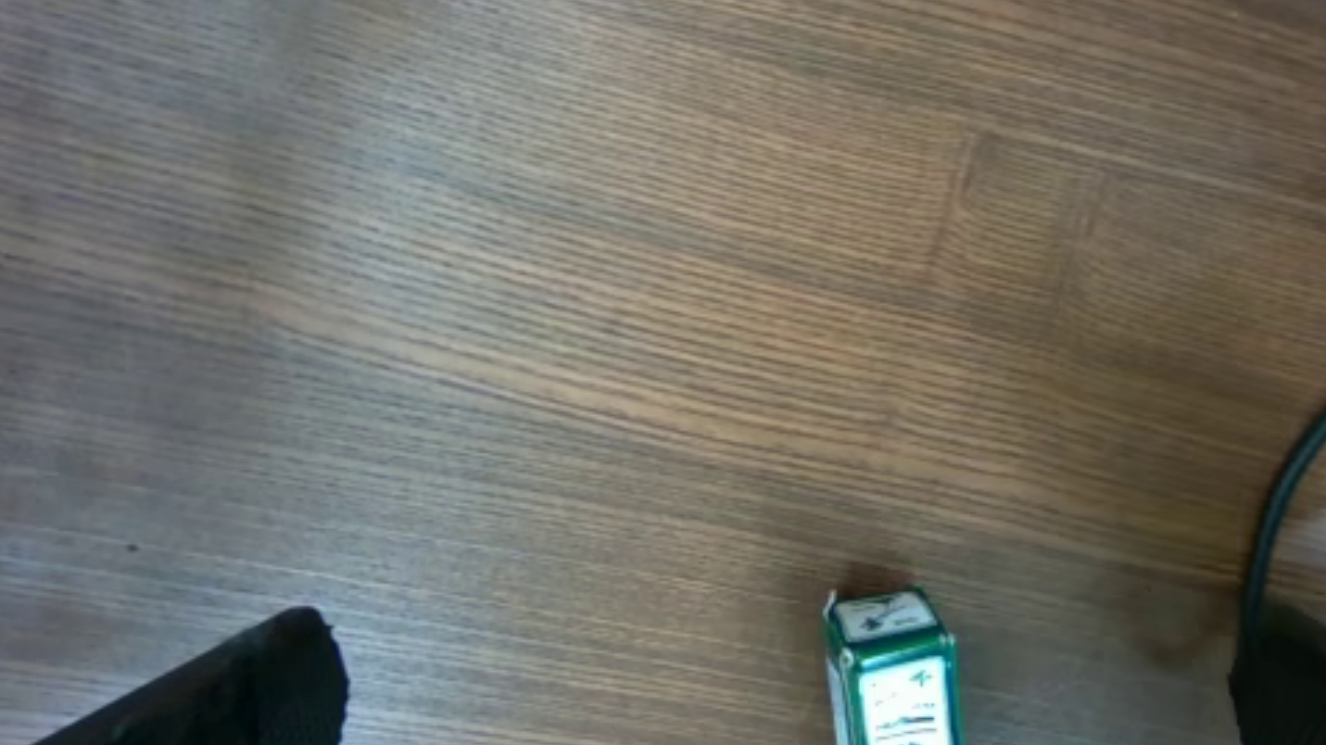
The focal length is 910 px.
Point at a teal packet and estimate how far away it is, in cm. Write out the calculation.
Location: (893, 665)
Edges: (834, 719), (956, 709)
Apparent span = √((956 − 834)² + (719 − 709)²) = 122 px
Real span ≈ 3.1 cm
Distance = focal length × real span ÷ apparent span = 910 × 3.1 ÷ 122 = 23.1 cm
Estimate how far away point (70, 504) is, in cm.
22.4
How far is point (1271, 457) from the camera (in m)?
0.255
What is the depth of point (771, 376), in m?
0.238
